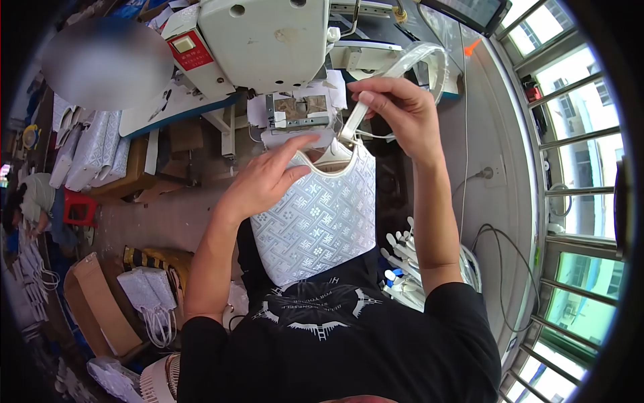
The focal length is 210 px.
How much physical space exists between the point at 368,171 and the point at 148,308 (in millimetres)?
1338

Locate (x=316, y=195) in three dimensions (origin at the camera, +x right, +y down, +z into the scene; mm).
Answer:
(5, -22, 359)

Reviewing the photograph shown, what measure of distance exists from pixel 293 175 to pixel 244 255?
0.367 m

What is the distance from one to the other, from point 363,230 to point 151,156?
0.808 m

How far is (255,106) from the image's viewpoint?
1.096ft

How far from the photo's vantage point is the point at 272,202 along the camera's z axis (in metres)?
0.297

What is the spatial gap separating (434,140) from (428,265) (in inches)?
8.98

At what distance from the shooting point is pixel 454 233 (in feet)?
0.970

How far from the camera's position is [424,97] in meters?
0.189

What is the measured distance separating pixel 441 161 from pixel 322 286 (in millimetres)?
294

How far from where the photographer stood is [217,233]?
27.6 cm

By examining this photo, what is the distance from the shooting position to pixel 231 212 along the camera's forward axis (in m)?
0.272

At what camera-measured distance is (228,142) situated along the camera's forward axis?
3.303 feet

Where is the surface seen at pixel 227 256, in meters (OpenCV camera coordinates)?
(-0.138, 0.079, 0.307)

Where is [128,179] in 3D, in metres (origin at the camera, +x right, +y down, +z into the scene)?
(-0.705, -0.106, 0.549)

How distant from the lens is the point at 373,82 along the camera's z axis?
0.639 ft

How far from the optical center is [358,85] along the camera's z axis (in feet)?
0.657
